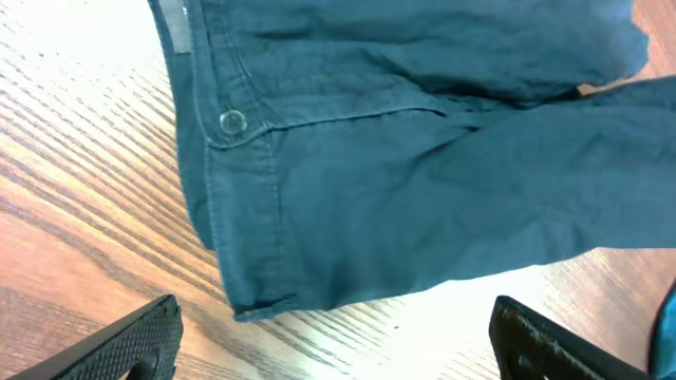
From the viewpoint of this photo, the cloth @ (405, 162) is 27 centimeters away.
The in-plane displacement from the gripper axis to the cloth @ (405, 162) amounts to 5 centimeters to the right and 3 centimeters down.
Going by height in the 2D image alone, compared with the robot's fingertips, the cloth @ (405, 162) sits higher.
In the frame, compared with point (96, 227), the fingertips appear lower.
